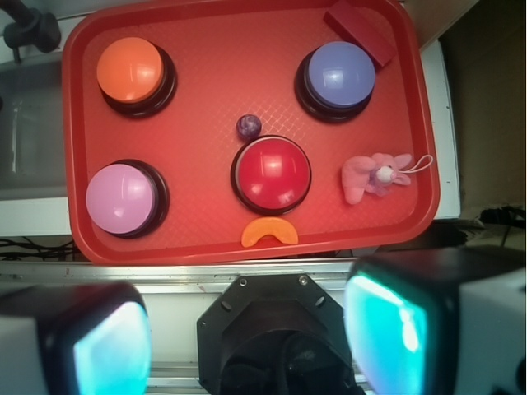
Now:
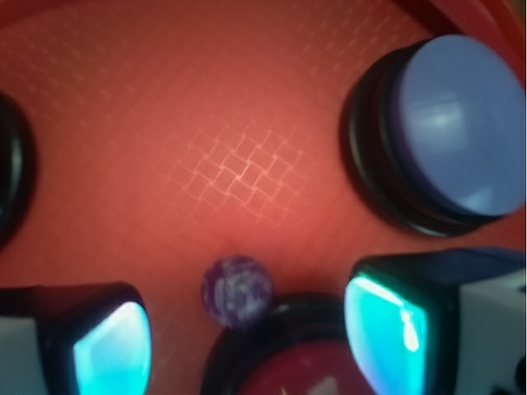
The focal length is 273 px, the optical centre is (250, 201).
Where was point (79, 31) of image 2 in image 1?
[194, 32]
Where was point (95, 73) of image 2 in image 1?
[201, 50]
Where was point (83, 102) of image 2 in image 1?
[196, 61]
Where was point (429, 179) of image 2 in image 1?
[317, 92]
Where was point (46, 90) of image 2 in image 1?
[181, 55]
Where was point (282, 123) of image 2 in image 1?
[272, 74]
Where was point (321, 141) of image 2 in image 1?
[287, 82]
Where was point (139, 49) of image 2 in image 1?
[219, 42]
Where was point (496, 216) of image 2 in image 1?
[345, 108]
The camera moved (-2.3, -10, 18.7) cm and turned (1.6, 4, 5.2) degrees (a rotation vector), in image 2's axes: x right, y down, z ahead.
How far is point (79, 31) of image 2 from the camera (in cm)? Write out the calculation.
Same point in image 1: (194, 32)
Lens distortion: too large to triangulate
Depth ≈ 11.7 cm
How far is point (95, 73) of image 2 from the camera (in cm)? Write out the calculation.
Same point in image 1: (201, 50)
Lens distortion: too large to triangulate
Depth ≈ 11.5 cm
